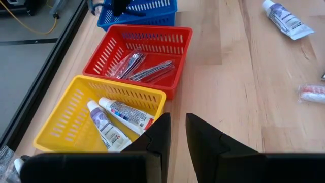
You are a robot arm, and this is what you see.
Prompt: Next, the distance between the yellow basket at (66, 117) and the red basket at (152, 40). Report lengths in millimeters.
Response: 187

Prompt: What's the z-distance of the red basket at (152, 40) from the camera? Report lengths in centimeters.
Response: 29.4

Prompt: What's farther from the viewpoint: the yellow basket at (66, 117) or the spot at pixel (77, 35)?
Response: spot at pixel (77, 35)

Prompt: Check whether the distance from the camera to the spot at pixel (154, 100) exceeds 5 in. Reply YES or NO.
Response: YES

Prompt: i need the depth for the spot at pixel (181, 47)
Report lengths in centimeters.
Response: 28.3

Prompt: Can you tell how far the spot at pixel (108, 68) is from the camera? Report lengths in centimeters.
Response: 29.6

